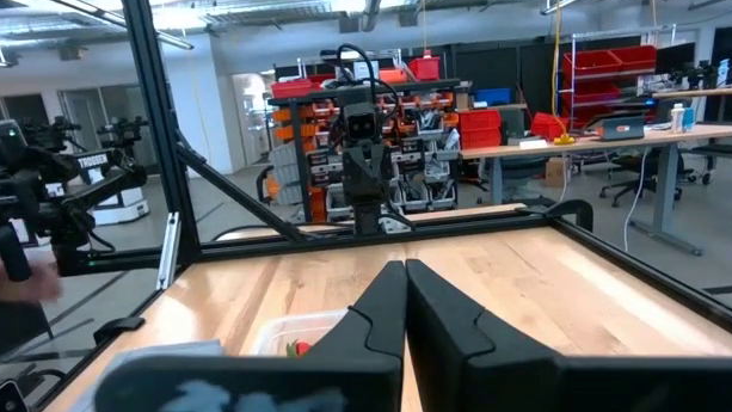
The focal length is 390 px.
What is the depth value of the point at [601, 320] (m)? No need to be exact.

0.4 m

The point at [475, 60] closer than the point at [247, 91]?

yes

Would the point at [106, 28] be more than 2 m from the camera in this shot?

yes

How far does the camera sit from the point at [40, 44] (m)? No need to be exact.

4.3 m

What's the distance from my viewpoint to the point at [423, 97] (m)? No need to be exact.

2.0 m

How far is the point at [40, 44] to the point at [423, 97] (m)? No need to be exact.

4.7 m

